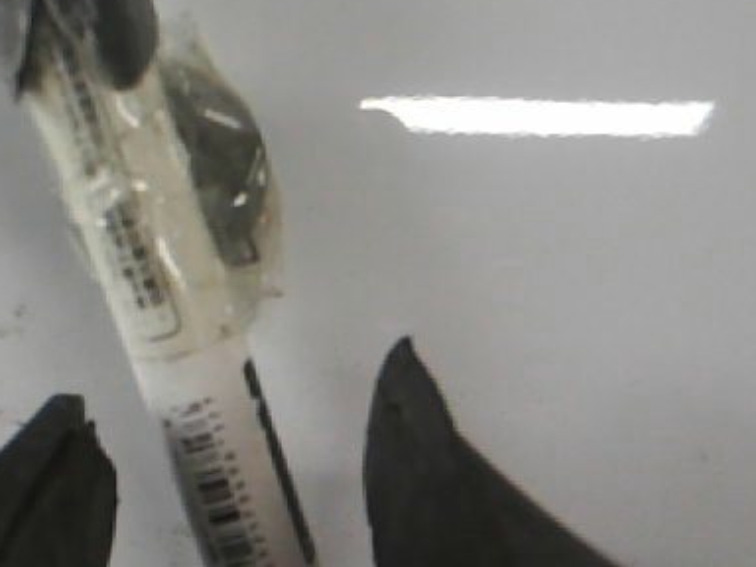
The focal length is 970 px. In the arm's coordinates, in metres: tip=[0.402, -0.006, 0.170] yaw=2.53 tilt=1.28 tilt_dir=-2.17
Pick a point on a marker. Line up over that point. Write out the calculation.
Marker: pixel (150, 138)
Going straight down, the gripper lands at: (237, 544)
Gap right in the image ≈ -0.011 m
Gap up in the image ≈ 0.025 m
Image right, in the arm's axes = (cos(yaw), sin(yaw)) = (cos(2.53), sin(2.53)) = (-0.819, 0.574)
Image up, in the arm's axes = (-sin(yaw), cos(yaw)) = (-0.574, -0.819)
Move = gap right × image right + gap up × image up = -0.011 × (-0.819, 0.574) + 0.025 × (-0.574, -0.819) = (-0.005, -0.027) m
Target = tip + move = (0.402, -0.006) + (-0.005, -0.027) = (0.397, -0.033) m
Length of the move = √((-0.005)² + (-0.027)²) = 0.027 m
Lined up to begin with (within 0.02 m)? 0.027 ≥ 0.02, so no
